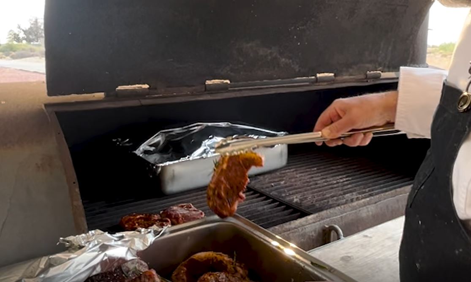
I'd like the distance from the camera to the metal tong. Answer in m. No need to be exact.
The camera is 1.4 m from the metal tong.
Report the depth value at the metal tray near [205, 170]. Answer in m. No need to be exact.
2.1 m, roughly.
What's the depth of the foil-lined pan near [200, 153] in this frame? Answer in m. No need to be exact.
Estimated at 2.1 m.
